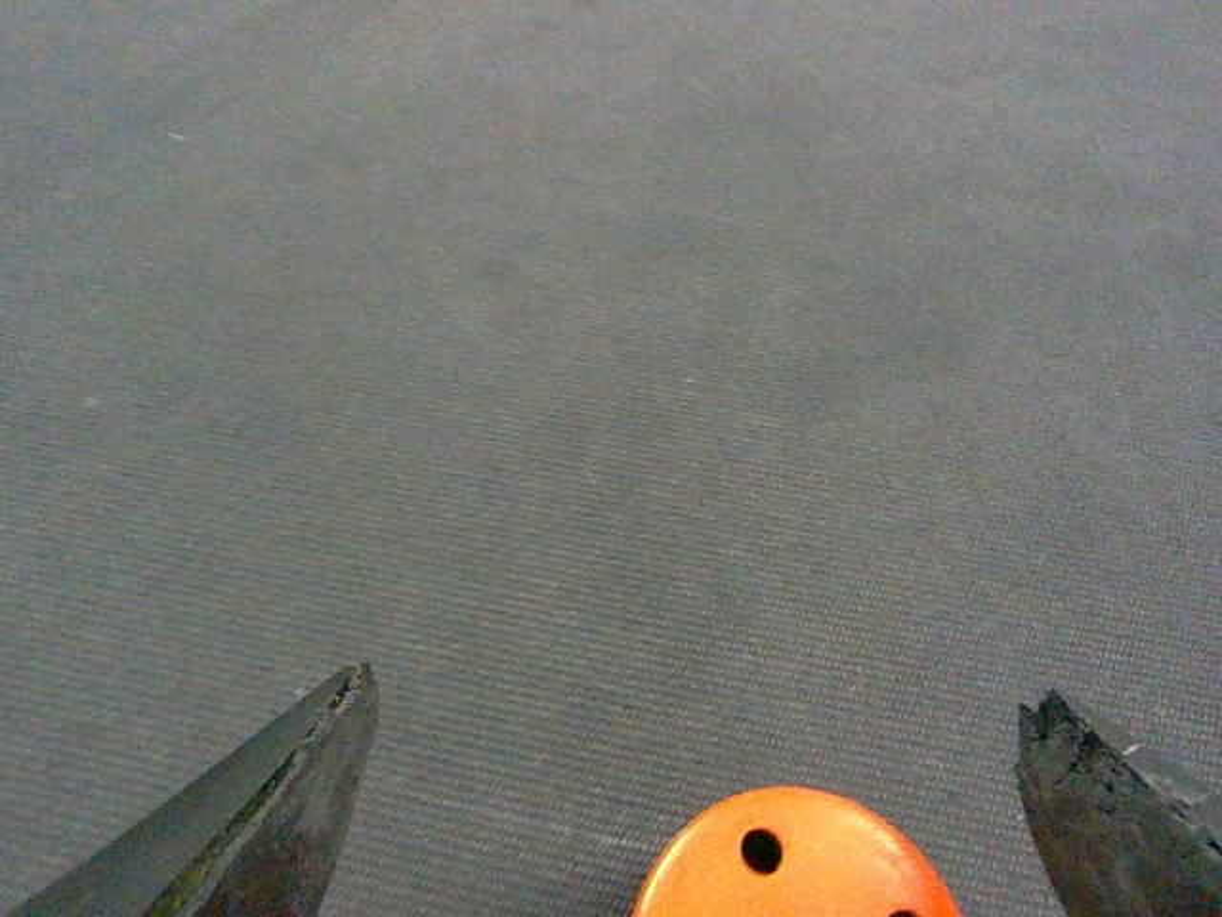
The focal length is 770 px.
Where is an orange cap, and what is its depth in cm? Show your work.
Position in the image: (778, 851)
Edge pixels: (663, 852), (921, 852)
Apparent size = 921 - 663 = 258 px
True size ≈ 3.4 cm
Distance from the camera = focal length * true size / apparent size = 770 * 3.4 / 258 = 10.1 cm
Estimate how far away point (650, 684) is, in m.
0.186
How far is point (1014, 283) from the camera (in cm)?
26.5
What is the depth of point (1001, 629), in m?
0.193
